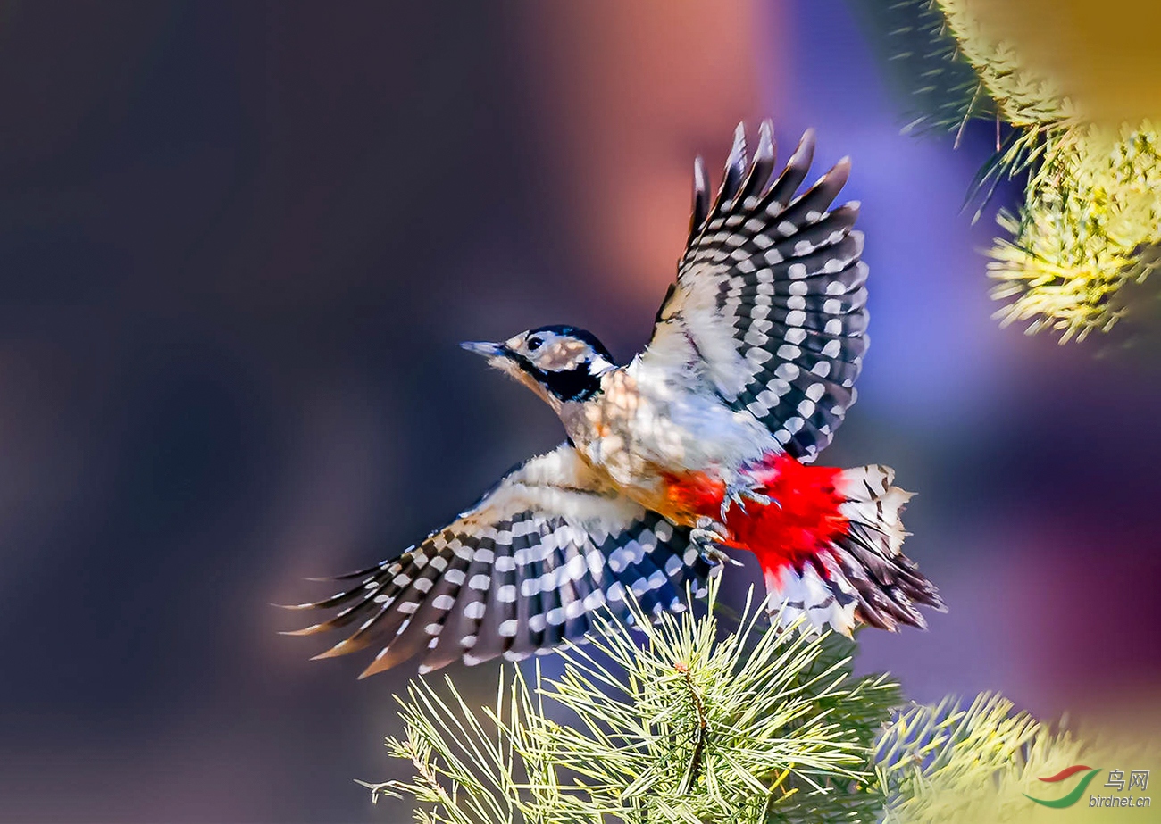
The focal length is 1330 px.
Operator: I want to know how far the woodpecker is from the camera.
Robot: 53.9 centimetres
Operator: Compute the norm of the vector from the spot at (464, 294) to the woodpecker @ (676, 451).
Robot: 10.7 centimetres
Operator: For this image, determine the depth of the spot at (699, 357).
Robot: 53.8 centimetres
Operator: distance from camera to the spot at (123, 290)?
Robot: 52.6 centimetres
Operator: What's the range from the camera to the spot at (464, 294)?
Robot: 54.0 centimetres
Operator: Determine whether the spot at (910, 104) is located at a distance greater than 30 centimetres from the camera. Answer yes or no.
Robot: Yes
